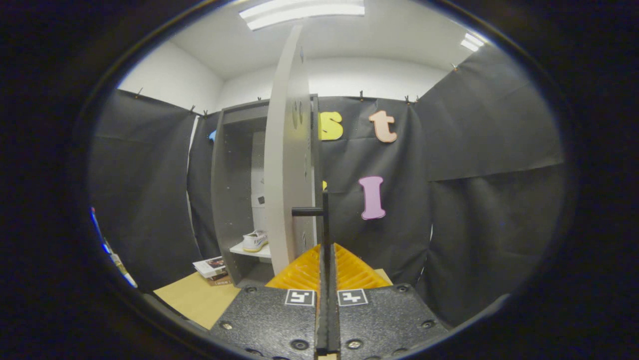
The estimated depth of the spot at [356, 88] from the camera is 47.8 inches.
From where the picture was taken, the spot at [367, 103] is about 43.6 inches away.
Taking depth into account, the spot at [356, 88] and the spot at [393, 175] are 38.1 inches apart.
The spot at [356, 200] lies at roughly 42.6 inches from the camera.
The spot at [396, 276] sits 41.2 inches from the camera.
